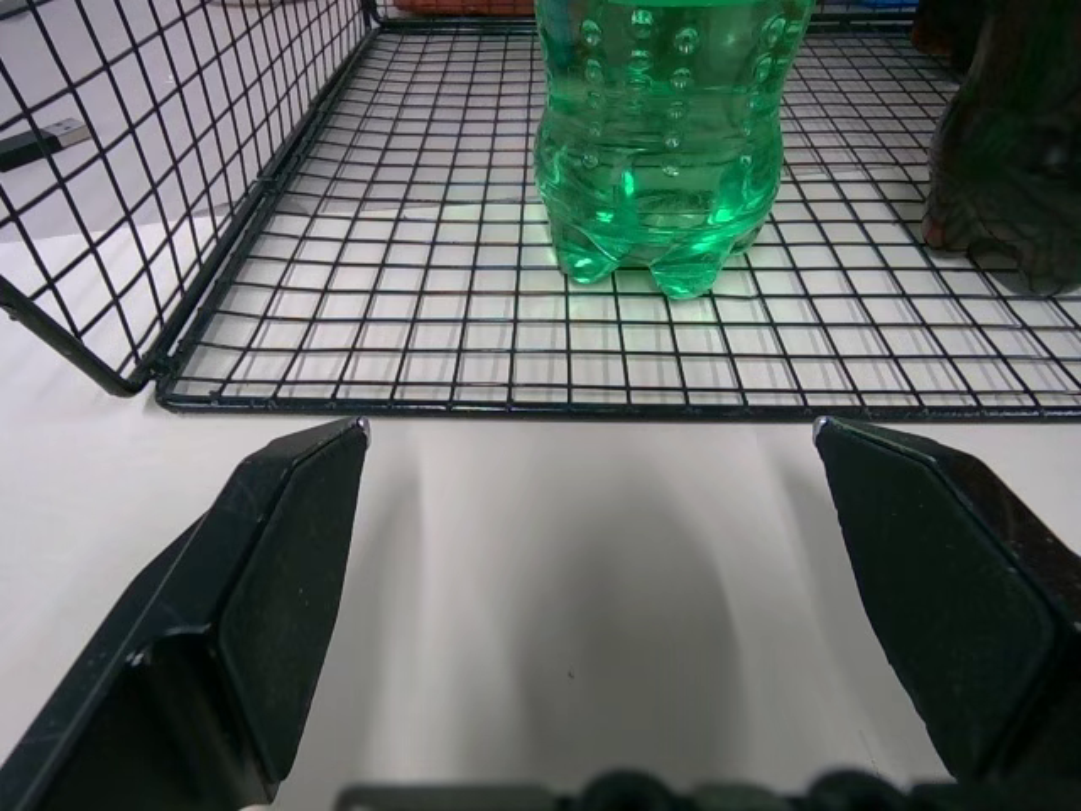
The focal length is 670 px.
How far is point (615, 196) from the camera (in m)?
0.15
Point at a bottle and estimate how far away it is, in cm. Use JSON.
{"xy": [659, 136], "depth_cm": 14.3}
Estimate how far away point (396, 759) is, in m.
0.10
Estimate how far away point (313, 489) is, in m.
0.08
